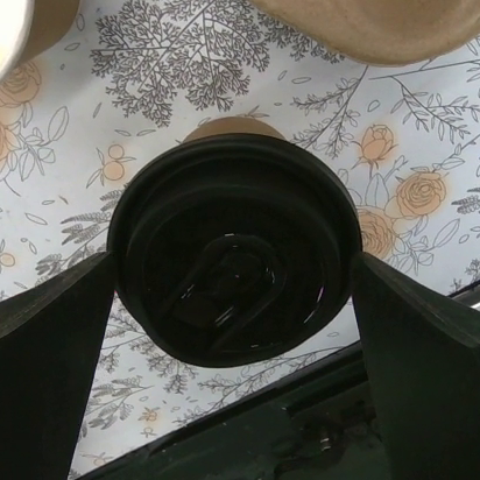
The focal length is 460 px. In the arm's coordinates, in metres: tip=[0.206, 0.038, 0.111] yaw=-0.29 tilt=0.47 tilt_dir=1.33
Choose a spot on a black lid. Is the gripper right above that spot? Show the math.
Black lid: pixel (233, 234)
Where the gripper would land: (231, 263)
Offset right in the picture ≈ 0.001 m
Offset up in the picture ≈ 0.011 m
Picture right, in the arm's axes = (cos(yaw), sin(yaw)) = (cos(-0.29), sin(-0.29)) = (0.958, -0.286)
Picture up, in the arm's axes = (-sin(yaw), cos(yaw)) = (0.286, 0.958)
Move = offset right · picture right + offset up · picture up = 0.001 · (0.958, -0.286) + 0.011 · (0.286, 0.958) = (0.004, 0.010) m
Target = tip + move = (0.206, 0.038) + (0.004, 0.010) = (0.210, 0.048) m
Distance to move = √(0.004² + 0.010²) = 0.011 m
Lined up (within 0.02 m)? 0.011 < 0.02, so yes
